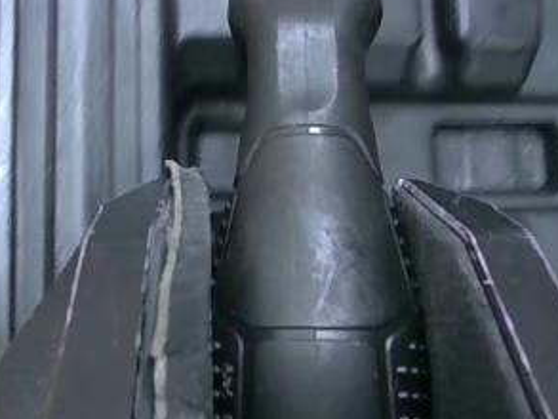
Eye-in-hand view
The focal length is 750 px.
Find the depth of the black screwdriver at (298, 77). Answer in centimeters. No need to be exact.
about 9 cm
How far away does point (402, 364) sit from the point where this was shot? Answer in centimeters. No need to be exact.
about 8 cm
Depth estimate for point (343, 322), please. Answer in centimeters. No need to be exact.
about 8 cm
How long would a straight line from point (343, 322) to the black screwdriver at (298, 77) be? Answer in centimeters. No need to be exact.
about 3 cm
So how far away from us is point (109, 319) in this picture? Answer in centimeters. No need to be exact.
about 6 cm
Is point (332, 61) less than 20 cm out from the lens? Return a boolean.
true
